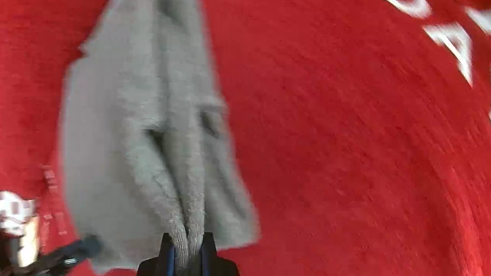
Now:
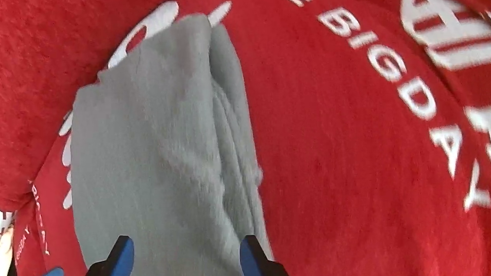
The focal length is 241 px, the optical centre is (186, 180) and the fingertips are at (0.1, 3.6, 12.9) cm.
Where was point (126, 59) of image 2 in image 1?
[100, 27]
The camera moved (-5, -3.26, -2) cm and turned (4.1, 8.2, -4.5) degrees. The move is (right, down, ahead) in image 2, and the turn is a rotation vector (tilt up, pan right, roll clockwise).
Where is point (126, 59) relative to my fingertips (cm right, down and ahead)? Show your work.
Match in image 1: (100, 27)
Lens distortion: too large to triangulate
Depth by eye ≈ 23.3 cm
Right of the camera ≈ -6.4 cm
Down from the camera ≈ -13.2 cm
From the fingertips = (right, down, depth) - fingertips = (-6.4, -13.2, 23.3) - (0.1, 3.6, 12.9) = (-6.5, -16.8, 10.4) cm
Would closing now pinch that exact spot? no
